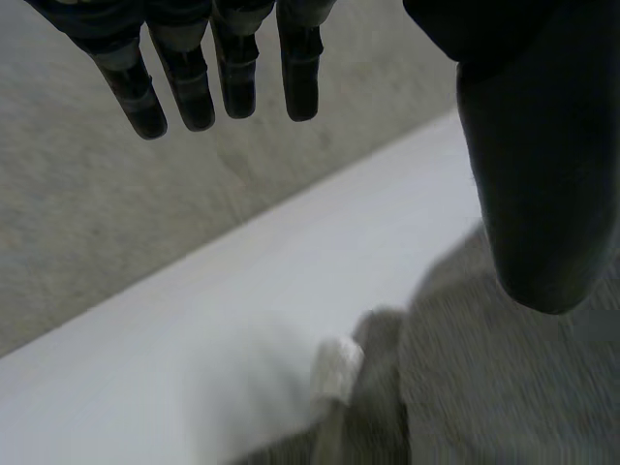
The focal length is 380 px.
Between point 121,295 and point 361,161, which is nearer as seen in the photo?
point 121,295

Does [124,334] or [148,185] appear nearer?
[124,334]

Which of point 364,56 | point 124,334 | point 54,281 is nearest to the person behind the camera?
point 124,334

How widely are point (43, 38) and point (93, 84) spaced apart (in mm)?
73

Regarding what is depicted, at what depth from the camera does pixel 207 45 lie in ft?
1.924

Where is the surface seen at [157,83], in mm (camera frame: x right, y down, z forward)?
(-229, -227, 564)

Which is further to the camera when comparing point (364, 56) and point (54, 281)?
point (364, 56)

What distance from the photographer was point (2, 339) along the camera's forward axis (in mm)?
532

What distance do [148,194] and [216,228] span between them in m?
0.121

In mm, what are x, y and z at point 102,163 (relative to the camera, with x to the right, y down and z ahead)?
(-304, -106, 550)

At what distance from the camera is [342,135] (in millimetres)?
741

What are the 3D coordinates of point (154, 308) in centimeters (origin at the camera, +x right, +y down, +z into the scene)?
(-20.5, 9.6, 49.8)

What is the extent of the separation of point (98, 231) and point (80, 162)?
4.01 inches

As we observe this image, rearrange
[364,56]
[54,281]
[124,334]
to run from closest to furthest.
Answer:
[124,334]
[54,281]
[364,56]

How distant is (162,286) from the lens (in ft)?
1.821

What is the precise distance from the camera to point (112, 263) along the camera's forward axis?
58.3 centimetres

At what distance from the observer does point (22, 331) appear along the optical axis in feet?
1.779

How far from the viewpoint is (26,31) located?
481mm

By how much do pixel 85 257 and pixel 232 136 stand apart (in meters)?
0.295

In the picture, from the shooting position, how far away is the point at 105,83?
533 mm

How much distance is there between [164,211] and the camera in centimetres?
60.5

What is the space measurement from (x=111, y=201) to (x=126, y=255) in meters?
0.085

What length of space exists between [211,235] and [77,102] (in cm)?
27.2
